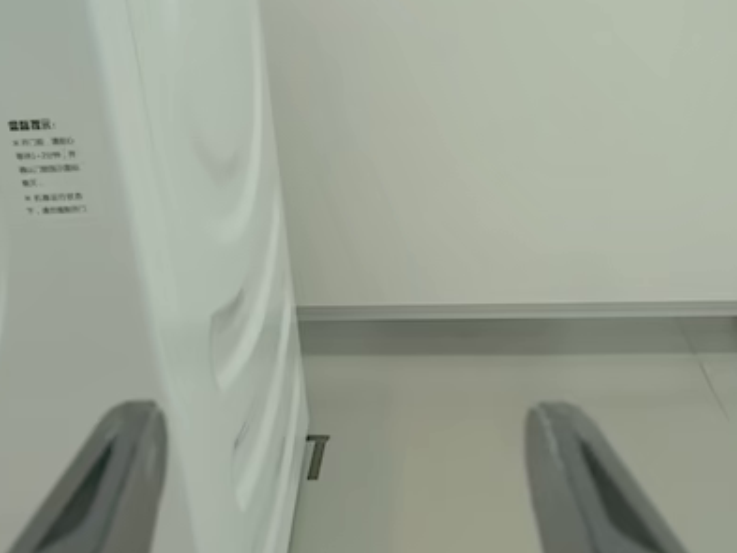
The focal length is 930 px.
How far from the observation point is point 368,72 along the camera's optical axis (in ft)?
2.978

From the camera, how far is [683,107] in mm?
907

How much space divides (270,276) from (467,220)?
30.8 cm

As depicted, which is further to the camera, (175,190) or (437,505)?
(437,505)

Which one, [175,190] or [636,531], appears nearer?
[636,531]

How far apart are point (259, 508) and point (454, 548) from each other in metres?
0.208

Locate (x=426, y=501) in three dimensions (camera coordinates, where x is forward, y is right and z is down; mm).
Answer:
(821, 50, 202)

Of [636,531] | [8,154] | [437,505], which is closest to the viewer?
[636,531]

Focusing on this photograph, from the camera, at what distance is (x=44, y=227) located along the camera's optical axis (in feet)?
1.290

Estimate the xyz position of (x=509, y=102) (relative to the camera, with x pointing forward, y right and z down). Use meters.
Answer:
(0.914, 0.132, -0.166)

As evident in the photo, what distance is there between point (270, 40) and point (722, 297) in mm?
535

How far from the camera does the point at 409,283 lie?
1.009 m

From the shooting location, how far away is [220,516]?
1.695ft

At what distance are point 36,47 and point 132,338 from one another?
0.132 m

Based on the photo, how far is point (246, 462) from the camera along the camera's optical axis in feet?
1.920

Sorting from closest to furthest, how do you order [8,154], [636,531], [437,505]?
1. [636,531]
2. [8,154]
3. [437,505]

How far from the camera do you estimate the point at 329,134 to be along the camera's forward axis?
36.87 inches

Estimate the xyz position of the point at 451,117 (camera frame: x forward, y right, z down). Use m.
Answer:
(0.923, 0.077, -0.154)

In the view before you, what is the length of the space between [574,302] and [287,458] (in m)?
0.395

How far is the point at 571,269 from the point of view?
99.3 cm

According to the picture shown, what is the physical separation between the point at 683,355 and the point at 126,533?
1.017 m

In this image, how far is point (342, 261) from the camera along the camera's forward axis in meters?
1.002

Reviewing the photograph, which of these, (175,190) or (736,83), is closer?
(175,190)
